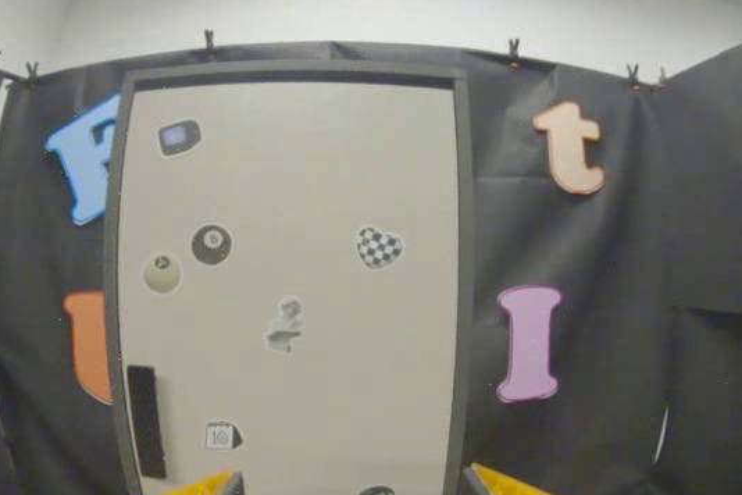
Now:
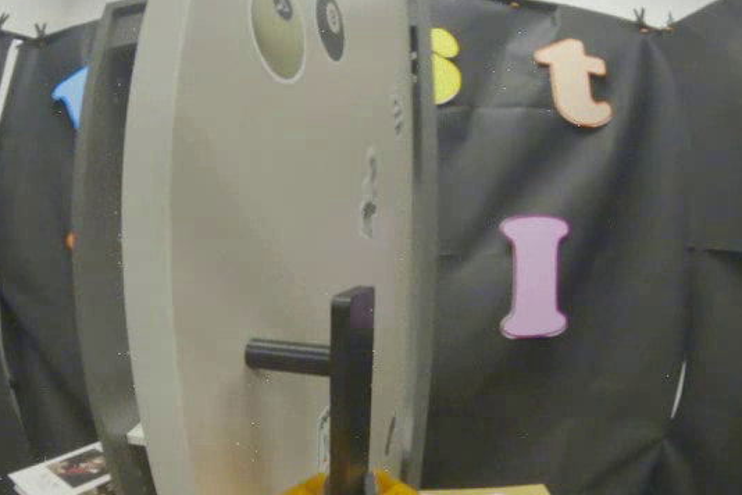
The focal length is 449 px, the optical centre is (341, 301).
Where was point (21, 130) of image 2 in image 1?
[11, 180]
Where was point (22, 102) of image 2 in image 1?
[12, 150]
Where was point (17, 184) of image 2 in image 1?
[8, 227]
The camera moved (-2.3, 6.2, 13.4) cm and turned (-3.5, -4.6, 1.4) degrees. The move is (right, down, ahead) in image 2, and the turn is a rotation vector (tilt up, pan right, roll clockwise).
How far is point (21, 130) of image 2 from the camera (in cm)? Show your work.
In image 1: (11, 180)
Lens distortion: too large to triangulate
Estimated depth ≈ 80.3 cm
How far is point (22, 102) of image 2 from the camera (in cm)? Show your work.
In image 1: (12, 150)
Lens distortion: too large to triangulate
Estimated depth ≈ 79.9 cm
